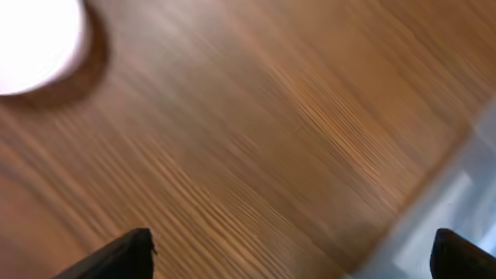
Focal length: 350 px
Measured against the claw, the white bowl at pixel (20, 25) lies left.
Measured in the wrist cam image, the white bowl at pixel (20, 25)'s vertical distance from the end effector's aim line is 1.7cm up.
Ignoring sideways offset, the white bowl at pixel (20, 25) is ahead of the fingertips along the tool axis by 23.7cm.
